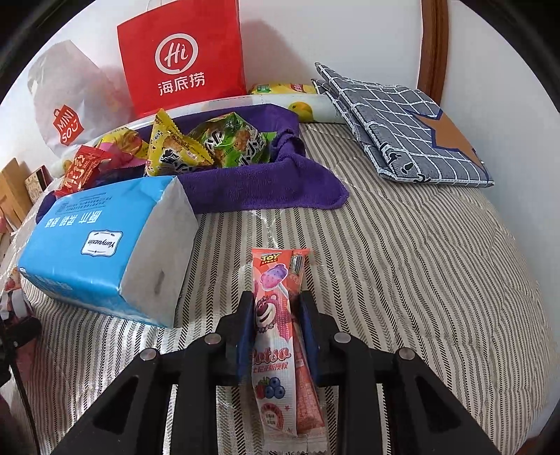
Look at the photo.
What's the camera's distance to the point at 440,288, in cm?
It's about 12.7 cm away.
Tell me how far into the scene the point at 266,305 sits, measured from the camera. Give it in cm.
Depth: 10.5 cm.
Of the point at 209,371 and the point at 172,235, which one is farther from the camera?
I think the point at 172,235.
